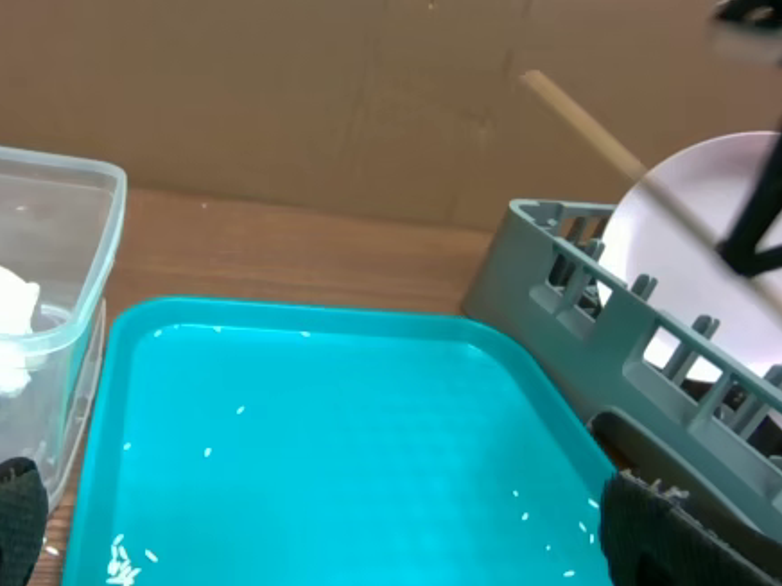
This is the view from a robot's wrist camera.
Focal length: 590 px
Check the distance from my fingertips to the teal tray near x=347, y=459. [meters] About 0.242 m.
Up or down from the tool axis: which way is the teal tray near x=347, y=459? Down.
